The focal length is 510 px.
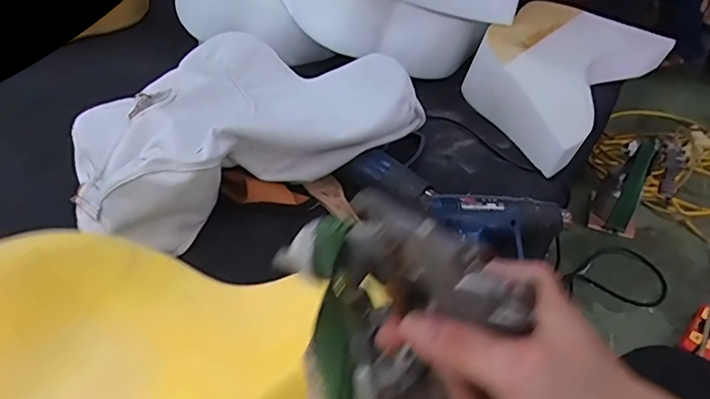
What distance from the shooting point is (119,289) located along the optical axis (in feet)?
1.82

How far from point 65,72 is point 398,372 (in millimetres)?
1307

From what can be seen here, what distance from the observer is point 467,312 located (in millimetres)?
265

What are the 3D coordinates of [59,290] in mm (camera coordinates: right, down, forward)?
(-306, 95, 531)

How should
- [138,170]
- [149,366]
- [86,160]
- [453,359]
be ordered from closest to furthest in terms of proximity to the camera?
[453,359]
[149,366]
[138,170]
[86,160]

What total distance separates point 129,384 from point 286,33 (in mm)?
993

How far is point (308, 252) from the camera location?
30.3 cm

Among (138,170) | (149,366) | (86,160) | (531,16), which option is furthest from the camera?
(531,16)

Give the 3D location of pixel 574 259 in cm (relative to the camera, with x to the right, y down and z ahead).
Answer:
(58.7, 16.2, 137.5)

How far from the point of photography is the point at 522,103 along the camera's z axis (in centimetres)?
102.1

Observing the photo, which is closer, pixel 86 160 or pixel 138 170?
pixel 138 170

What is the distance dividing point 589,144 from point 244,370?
1.36m

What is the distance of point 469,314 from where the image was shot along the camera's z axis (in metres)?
0.27

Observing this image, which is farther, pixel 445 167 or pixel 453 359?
pixel 445 167

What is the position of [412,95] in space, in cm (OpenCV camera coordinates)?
(10.1, -18.4, 90.7)

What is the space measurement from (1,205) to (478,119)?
1076 mm

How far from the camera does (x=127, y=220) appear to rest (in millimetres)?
726

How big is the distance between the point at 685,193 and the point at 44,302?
1.52 meters

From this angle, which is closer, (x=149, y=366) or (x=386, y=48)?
(x=149, y=366)

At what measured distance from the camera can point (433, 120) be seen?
1078 mm

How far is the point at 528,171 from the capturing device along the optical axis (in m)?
0.94

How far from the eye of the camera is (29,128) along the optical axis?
1.23 metres

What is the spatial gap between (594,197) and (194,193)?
40.11 inches
